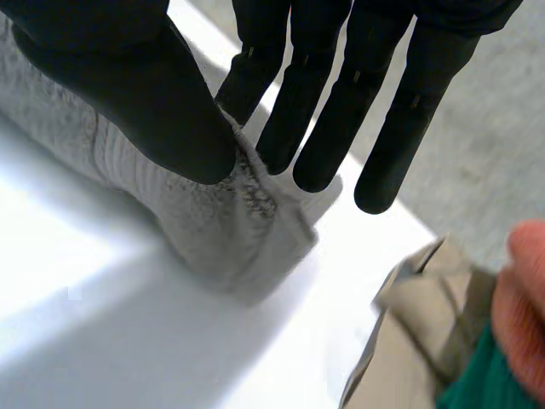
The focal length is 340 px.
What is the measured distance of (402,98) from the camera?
0.118m

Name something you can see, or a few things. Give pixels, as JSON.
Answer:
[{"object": "towel", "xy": [221, 221]}]

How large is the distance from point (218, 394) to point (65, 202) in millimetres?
130

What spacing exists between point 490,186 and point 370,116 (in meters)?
0.225

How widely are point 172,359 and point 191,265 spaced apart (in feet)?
0.182

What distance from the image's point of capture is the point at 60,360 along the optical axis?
0.135 meters

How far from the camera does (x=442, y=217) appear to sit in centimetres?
57.8

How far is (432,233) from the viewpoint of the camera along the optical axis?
588mm

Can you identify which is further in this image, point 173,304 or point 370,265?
point 370,265

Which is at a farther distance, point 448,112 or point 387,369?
point 448,112

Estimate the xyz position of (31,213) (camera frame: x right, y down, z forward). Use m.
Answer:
(-0.121, 0.006, 0.169)

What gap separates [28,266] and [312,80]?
150 mm

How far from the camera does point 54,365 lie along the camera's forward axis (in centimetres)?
13.3

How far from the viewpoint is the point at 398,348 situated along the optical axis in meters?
0.240

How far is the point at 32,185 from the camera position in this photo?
180 millimetres

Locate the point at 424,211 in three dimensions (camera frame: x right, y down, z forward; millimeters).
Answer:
(273, 18, 590)

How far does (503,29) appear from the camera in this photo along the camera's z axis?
0.477 metres
